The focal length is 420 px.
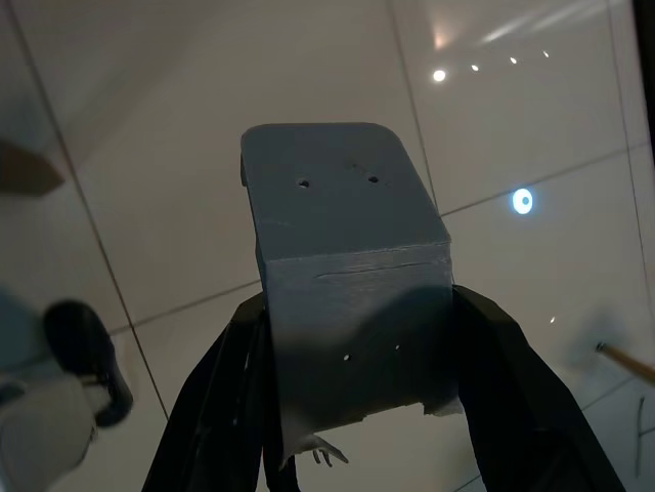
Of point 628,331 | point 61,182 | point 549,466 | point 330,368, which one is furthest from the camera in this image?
point 628,331

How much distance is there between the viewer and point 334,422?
0.302ft

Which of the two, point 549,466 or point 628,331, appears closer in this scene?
point 549,466

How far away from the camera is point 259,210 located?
9.3cm

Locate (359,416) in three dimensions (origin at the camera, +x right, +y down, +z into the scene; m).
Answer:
(0.007, 0.040, 0.094)

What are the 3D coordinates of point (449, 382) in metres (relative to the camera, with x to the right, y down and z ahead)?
(0.029, 0.033, 0.097)

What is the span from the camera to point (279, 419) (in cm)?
8.9

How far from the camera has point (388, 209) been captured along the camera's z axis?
98 millimetres

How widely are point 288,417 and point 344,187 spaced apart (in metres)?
0.054

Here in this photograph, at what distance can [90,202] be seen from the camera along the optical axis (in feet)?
1.900

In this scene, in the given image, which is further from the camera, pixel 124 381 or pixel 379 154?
pixel 124 381

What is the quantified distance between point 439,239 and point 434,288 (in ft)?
0.036

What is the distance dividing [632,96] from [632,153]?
0.122 m

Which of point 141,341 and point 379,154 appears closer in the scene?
point 379,154

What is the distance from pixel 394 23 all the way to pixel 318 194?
0.737 metres

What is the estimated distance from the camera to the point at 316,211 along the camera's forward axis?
94 millimetres

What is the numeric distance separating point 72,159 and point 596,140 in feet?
3.229

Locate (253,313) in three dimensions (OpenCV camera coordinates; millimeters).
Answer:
(-16, 15, 89)

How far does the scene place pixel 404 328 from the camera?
0.092 metres

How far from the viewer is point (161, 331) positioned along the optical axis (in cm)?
61.3

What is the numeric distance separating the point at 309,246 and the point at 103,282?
593 mm

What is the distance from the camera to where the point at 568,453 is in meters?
0.063

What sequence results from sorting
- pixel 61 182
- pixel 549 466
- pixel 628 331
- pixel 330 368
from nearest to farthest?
pixel 549 466 < pixel 330 368 < pixel 61 182 < pixel 628 331
